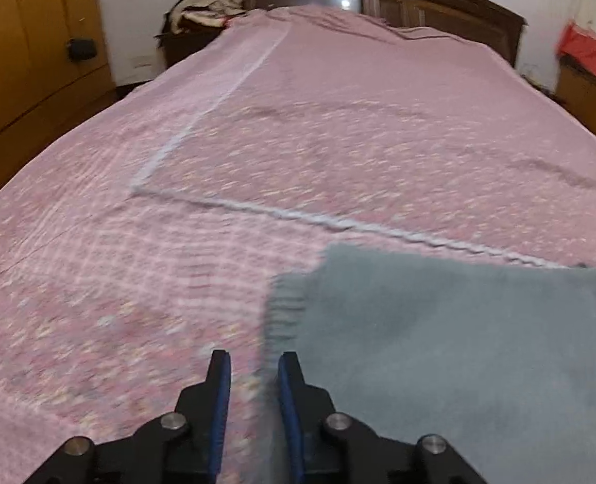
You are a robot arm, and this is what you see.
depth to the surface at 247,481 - 0.096 meters.
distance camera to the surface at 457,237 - 0.205 meters.
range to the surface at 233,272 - 0.170 meters.
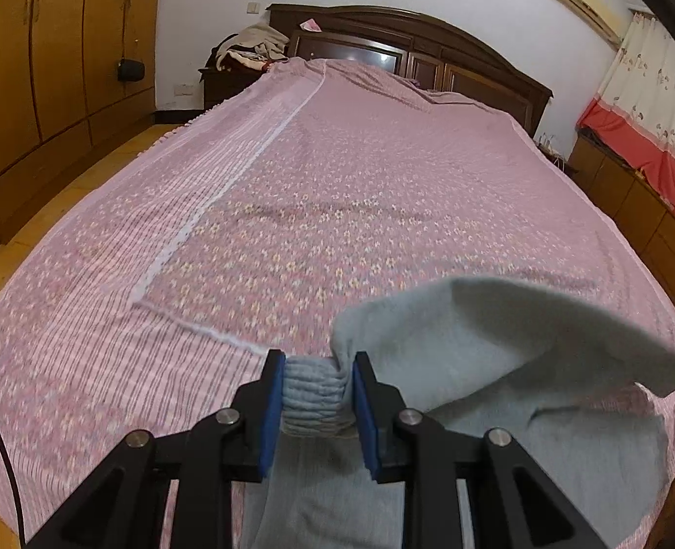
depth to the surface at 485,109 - 1.445 meters.
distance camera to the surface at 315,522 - 0.124 meters.
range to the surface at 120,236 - 0.247 meters.
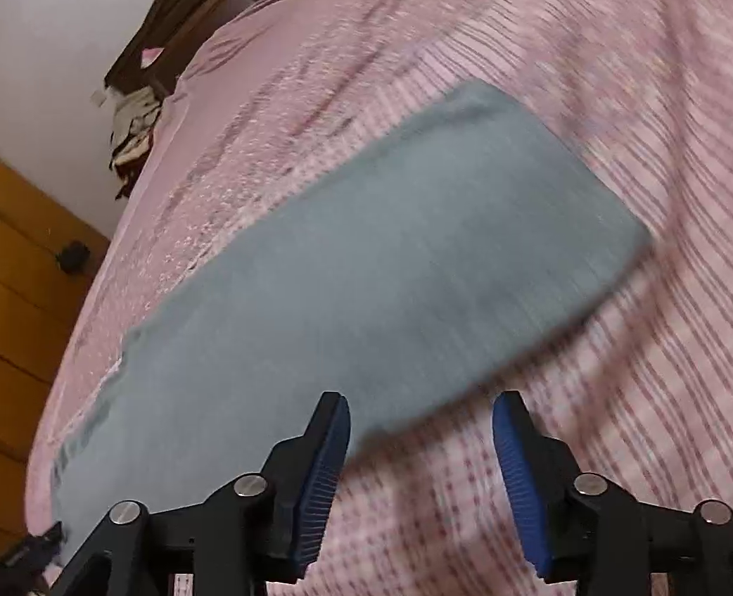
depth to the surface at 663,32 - 0.120 meters.
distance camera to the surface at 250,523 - 0.070 meters.
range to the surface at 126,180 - 1.871 meters.
